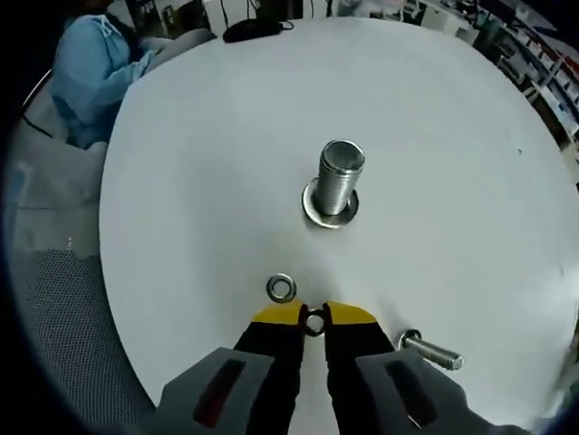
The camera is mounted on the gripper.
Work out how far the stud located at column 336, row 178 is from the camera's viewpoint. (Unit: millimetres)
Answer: About 85 mm from the camera.
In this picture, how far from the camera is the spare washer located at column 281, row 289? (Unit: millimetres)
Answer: About 126 mm.
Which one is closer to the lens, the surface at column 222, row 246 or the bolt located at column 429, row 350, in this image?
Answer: The bolt located at column 429, row 350 is in front.
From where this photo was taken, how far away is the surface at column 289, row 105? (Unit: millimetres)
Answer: About 178 mm.
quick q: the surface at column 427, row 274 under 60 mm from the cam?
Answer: no
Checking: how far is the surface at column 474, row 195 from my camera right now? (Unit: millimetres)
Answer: Roughly 135 mm from the viewpoint.
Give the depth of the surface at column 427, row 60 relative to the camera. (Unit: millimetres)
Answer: About 221 mm.
